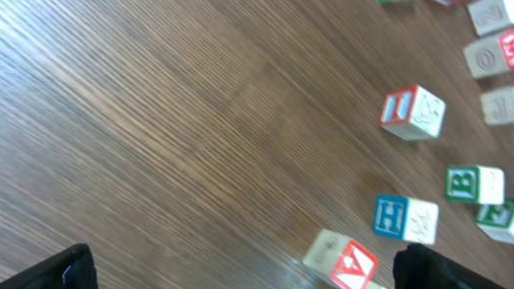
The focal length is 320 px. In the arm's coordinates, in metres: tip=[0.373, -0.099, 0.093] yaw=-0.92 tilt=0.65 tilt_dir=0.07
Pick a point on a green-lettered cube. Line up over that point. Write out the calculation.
Green-lettered cube: at (474, 181)
Spot straight below the gripper: (180, 216)
Gap right in the picture ≈ 0.229 m
Gap up in the picture ≈ 0.022 m
Picture right, in the arm's axes = (cos(yaw), sin(yaw)) = (cos(-0.92), sin(-0.92)) = (0.606, -0.796)
Picture up, in the arm's axes = (-sin(yaw), cos(yaw)) = (0.796, 0.606)
Move = gap right · picture right + gap up · picture up = 0.229 · (0.606, -0.796) + 0.022 · (0.796, 0.606) = (0.156, -0.169) m
New position = tip + move = (0.373, -0.099) + (0.156, -0.169) = (0.529, -0.268) m
Distance to move = √(0.156² + (-0.169)²) = 0.230 m
Lined up already (within 0.02 m)? 0.230 ≥ 0.02, so no
